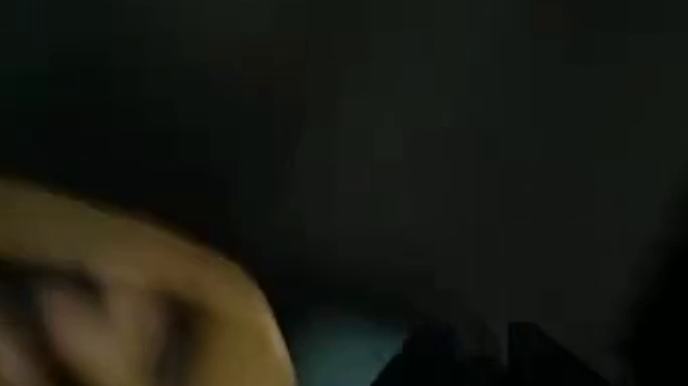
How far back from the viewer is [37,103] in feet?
0.66

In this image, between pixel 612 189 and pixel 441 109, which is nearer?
pixel 441 109

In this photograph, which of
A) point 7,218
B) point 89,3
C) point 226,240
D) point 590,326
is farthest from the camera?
point 590,326

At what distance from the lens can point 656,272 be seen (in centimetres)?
29.4

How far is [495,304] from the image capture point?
266 mm

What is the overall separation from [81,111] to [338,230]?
91 mm

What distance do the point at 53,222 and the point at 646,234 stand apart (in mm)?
242

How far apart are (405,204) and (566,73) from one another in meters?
0.09

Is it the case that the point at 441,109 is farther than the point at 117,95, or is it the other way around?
the point at 441,109

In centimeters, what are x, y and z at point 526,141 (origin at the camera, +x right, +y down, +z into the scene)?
(7.3, -2.0, 25.8)

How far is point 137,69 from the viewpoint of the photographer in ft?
0.68

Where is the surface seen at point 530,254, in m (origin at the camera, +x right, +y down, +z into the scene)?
(0.079, 0.026, 0.267)

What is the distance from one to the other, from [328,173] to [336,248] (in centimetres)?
2.7

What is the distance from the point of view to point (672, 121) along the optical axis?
0.28 m

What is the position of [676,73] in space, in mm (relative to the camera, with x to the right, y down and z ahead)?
(148, -53, 279)

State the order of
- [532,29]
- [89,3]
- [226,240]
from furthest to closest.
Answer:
[532,29]
[226,240]
[89,3]

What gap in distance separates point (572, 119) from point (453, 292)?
8.7 centimetres

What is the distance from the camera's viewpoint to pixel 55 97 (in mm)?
202

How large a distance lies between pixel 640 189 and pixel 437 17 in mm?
126

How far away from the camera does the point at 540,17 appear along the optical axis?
0.25 meters

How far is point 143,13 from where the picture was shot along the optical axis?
20.6 cm

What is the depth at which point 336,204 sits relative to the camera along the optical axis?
23.6cm
